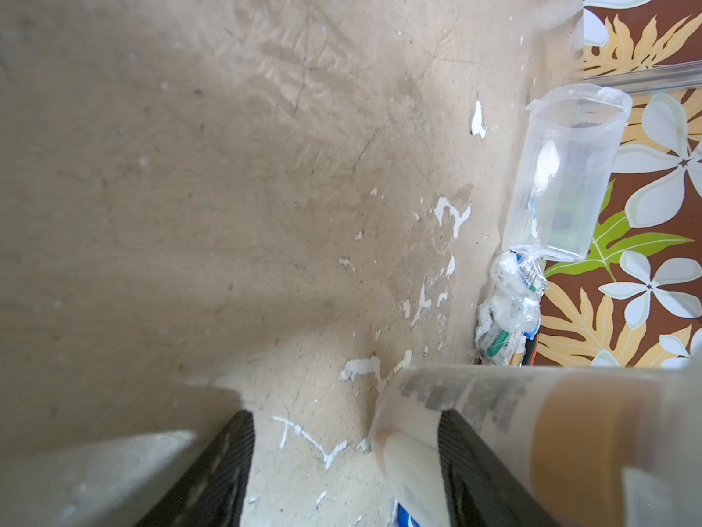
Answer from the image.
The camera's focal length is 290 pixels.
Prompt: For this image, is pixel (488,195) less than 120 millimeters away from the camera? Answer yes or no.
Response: no

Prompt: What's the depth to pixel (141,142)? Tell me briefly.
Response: Looks like 65 millimeters.

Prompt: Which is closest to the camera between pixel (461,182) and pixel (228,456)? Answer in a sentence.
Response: That's pixel (228,456).

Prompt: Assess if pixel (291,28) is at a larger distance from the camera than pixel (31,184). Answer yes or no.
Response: yes

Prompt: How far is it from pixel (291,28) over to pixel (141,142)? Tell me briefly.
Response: roughly 54 millimeters

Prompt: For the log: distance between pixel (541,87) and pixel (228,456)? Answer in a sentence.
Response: It comes to 436 millimeters.

